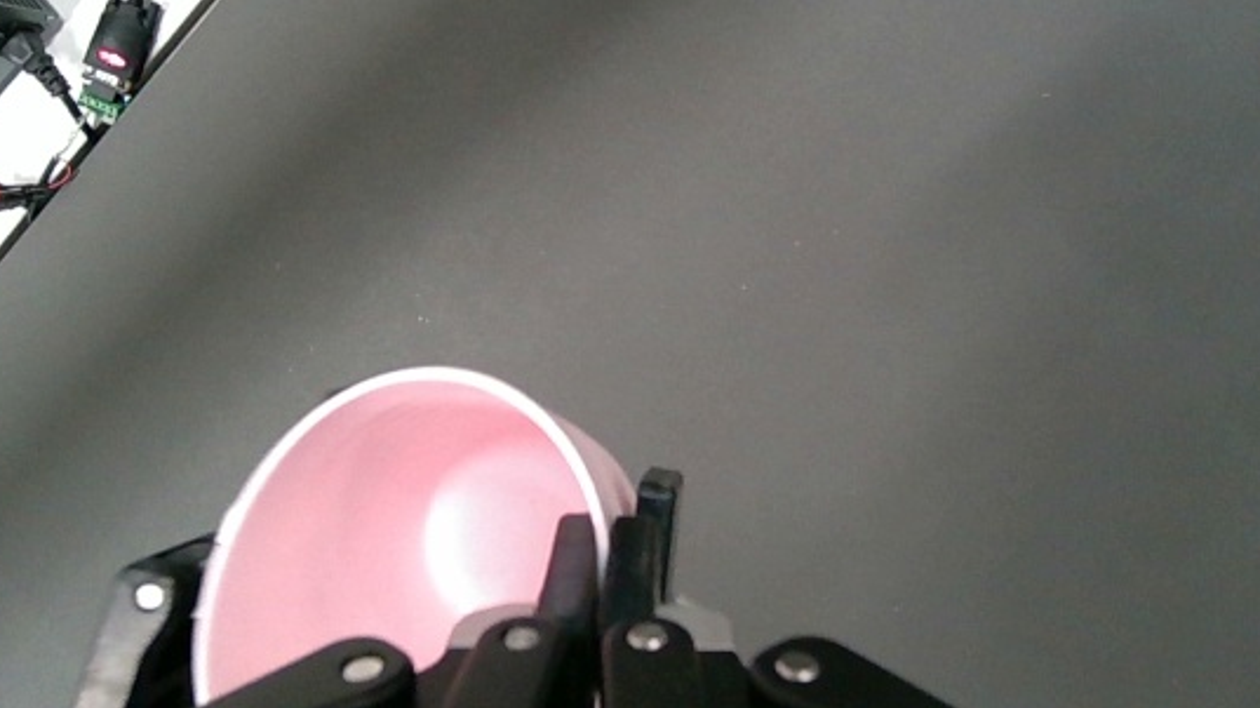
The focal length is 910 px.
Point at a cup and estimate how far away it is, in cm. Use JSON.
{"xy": [403, 511], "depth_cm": 21.5}
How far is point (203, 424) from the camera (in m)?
0.63
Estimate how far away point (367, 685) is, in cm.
10.8
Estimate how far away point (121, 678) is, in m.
0.23
